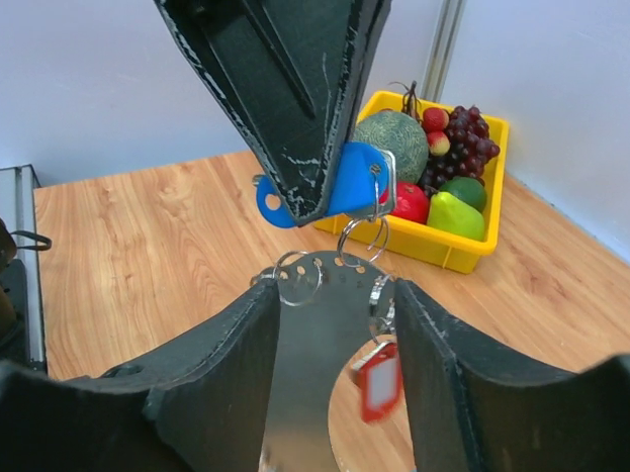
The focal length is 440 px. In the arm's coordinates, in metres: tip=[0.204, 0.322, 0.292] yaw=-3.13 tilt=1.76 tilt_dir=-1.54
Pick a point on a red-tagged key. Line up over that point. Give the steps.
Red-tagged key: at (378, 383)
Spot straight below the gripper: (315, 355)
Offset right in the picture ~ 0.027 m
Offset up in the picture ~ -0.006 m
Picture right, in the arm's axes = (cos(yaw), sin(yaw)) = (cos(-3.13), sin(-3.13)) = (-1.000, -0.012)
Picture up, in the arm's axes = (-sin(yaw), cos(yaw)) = (0.012, -1.000)
Move = offset right * picture right + offset up * picture up = 0.027 * (-1.000, -0.012) + (-0.006) * (0.012, -1.000) = (-0.027, 0.006) m
Goal = tip + move = (0.204, 0.322) + (-0.027, 0.006) = (0.177, 0.328) m
Distance to move = sqrt((-0.027)**2 + 0.006**2) = 0.028 m
Lined up before moving (within 0.02 m)? 0.028 >= 0.02, so no
